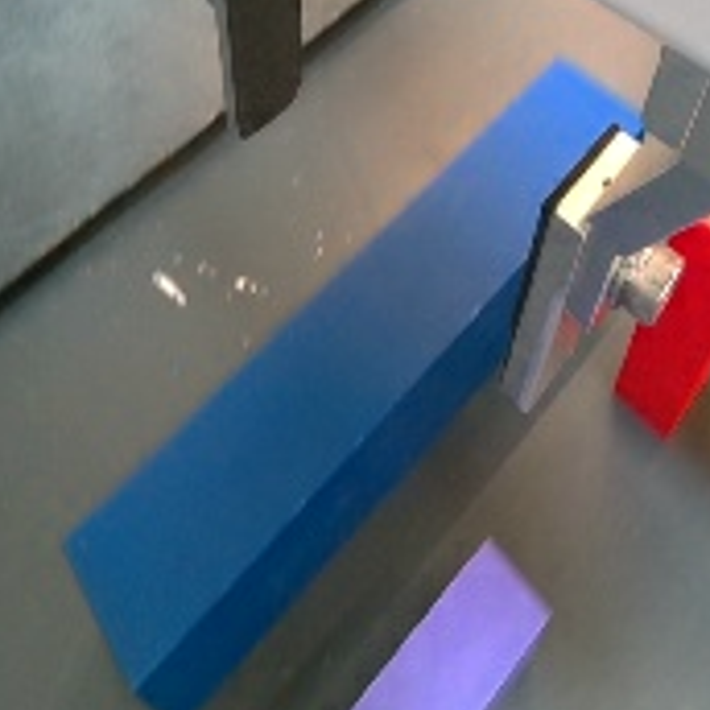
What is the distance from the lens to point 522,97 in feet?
0.728

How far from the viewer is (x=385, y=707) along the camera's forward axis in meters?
0.148

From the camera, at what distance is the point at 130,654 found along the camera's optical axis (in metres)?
0.150

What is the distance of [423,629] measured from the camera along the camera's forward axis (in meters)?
0.155

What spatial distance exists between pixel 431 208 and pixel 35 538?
14.9 cm

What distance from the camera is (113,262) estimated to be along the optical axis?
0.826ft

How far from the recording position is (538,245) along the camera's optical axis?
12.2 centimetres

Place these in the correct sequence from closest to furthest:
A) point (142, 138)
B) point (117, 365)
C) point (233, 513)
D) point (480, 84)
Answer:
point (233, 513) < point (117, 365) < point (142, 138) < point (480, 84)

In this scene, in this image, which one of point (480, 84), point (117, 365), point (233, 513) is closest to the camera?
point (233, 513)

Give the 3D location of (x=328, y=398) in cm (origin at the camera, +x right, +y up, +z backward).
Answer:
(-0.7, -0.9, -17.6)

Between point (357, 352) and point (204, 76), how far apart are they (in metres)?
0.138

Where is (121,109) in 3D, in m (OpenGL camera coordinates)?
(-0.093, 0.074, -0.255)

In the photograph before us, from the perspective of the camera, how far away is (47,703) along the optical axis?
18.3cm

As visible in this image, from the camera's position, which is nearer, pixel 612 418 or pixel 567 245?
pixel 567 245

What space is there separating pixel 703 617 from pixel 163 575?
5.78 inches

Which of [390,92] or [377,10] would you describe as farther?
[377,10]

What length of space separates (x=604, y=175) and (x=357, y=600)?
11.6cm

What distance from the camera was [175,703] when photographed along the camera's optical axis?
0.167 metres

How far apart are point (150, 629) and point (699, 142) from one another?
5.34 inches

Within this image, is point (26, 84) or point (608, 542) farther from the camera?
point (26, 84)

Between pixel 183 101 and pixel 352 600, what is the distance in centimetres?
16.8

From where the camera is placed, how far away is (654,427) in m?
0.205

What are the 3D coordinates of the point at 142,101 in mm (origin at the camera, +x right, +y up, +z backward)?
(-86, 77, -258)
